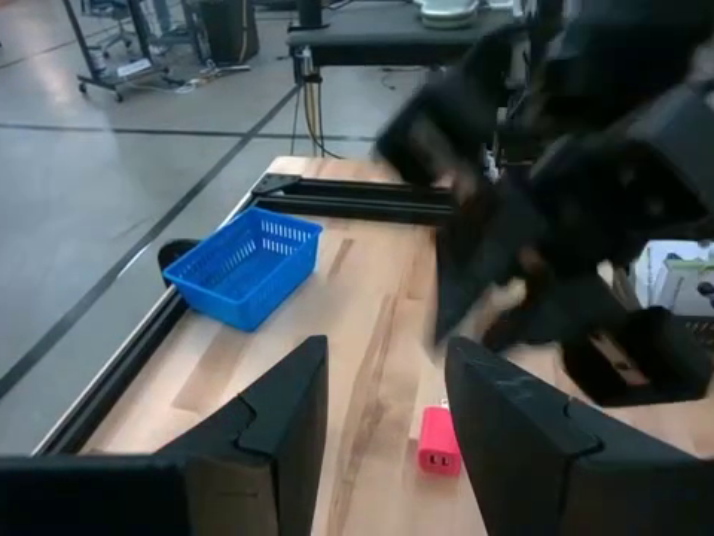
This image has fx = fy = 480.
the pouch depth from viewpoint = no pouch in this image
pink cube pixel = (438, 438)
